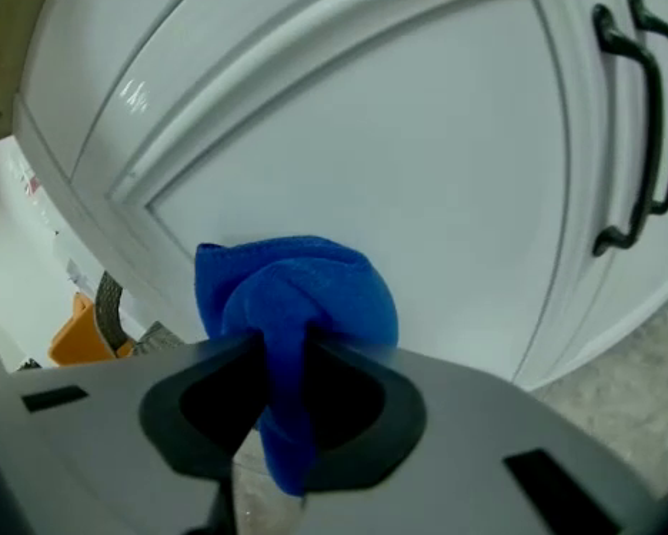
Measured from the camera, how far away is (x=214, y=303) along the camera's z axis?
0.348 ft

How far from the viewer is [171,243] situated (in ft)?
0.307

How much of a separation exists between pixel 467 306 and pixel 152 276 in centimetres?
19.8

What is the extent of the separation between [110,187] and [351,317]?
5.52 inches

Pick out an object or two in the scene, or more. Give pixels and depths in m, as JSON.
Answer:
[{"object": "cabinet door", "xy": [373, 136], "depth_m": 0.062}, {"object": "blue cloth", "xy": [294, 291], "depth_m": 0.099}]

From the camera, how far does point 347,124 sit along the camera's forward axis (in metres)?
0.059

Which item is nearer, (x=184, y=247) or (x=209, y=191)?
(x=209, y=191)

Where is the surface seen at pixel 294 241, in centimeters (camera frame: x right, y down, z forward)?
(-1.8, -1.2, 9.7)

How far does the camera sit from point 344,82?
0.163 feet

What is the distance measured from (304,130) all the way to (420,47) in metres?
0.044

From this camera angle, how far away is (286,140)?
62 mm

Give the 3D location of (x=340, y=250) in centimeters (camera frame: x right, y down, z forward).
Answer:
(0.3, -0.8, 10.0)

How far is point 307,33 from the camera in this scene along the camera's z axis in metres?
0.038

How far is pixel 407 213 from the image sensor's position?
8.2cm

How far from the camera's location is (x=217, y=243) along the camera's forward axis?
93 mm

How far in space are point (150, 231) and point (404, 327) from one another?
159mm

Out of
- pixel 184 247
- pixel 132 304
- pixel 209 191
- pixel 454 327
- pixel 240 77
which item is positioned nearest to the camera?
pixel 240 77

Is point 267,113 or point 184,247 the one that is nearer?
point 267,113
